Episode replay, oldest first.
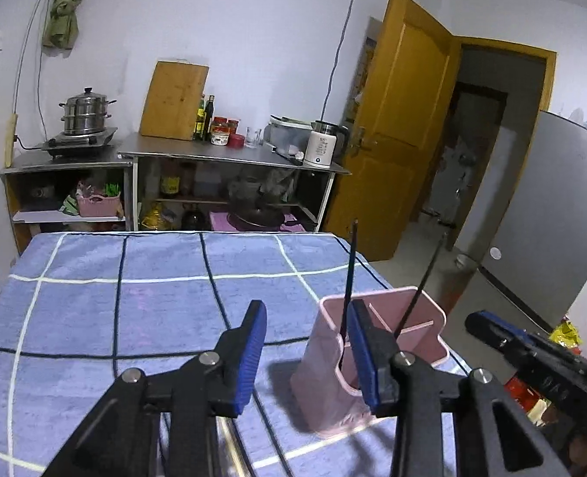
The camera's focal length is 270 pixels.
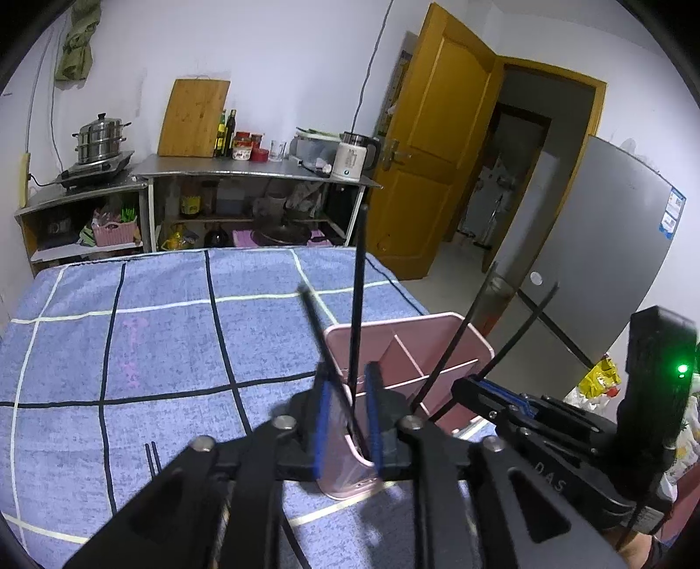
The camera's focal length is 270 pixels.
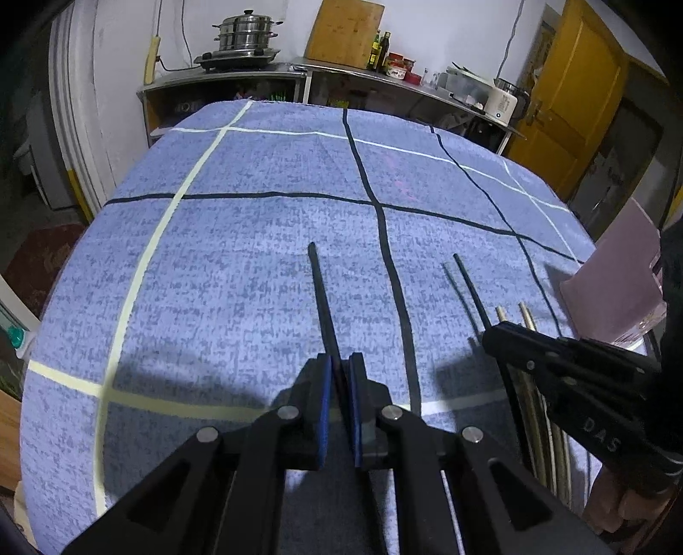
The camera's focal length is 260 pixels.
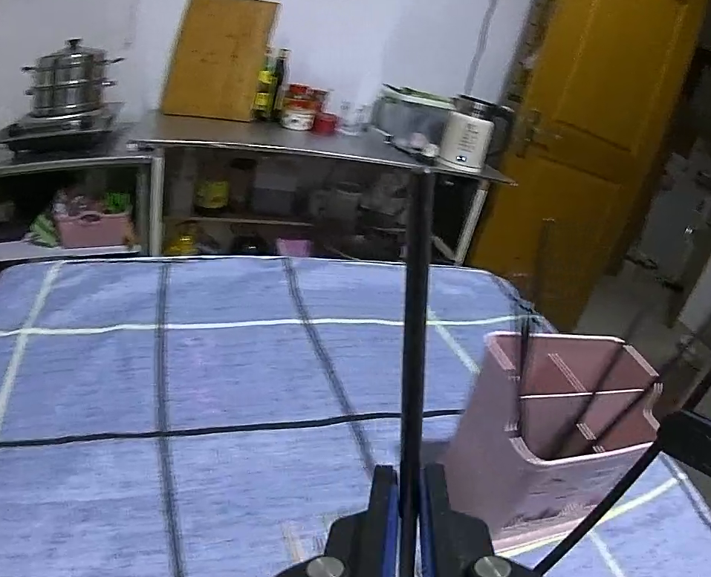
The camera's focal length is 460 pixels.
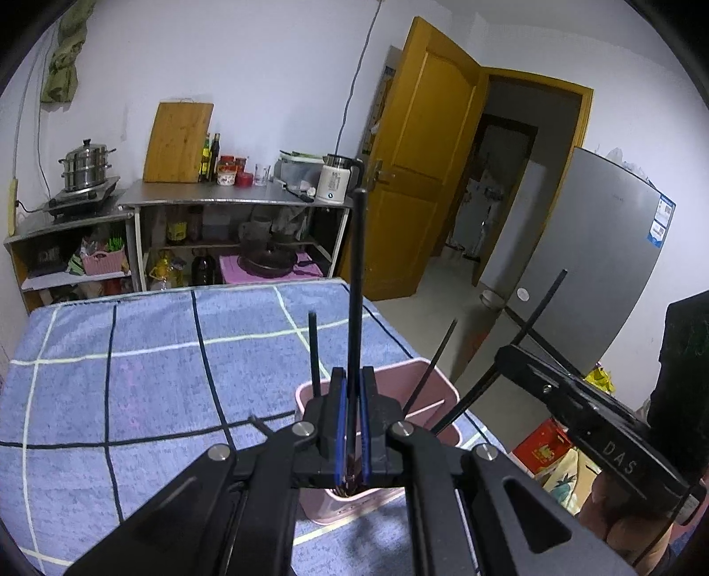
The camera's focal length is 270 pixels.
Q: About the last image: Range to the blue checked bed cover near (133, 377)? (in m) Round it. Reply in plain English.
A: The distance from the camera to the blue checked bed cover near (133, 377) is 0.3 m.
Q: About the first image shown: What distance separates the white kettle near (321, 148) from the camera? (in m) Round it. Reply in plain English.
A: Measured from the camera, the white kettle near (321, 148) is 1.3 m away.
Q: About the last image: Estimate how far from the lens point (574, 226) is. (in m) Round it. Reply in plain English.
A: Looking through the camera, point (574, 226) is about 0.7 m away.
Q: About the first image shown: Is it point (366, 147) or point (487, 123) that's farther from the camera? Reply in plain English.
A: Of the pair point (366, 147) and point (487, 123), the one farther out is point (487, 123).
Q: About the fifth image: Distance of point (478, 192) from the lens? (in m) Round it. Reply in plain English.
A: Seen from the camera, point (478, 192) lies at a depth of 3.2 m.
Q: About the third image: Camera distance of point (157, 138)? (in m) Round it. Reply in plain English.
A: The depth at point (157, 138) is 0.8 m.
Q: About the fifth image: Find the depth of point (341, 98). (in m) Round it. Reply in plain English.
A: Looking through the camera, point (341, 98) is about 1.3 m away.
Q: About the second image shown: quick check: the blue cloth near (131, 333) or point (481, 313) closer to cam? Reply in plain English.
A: Of the blue cloth near (131, 333) and point (481, 313), nearest the camera position is the blue cloth near (131, 333).
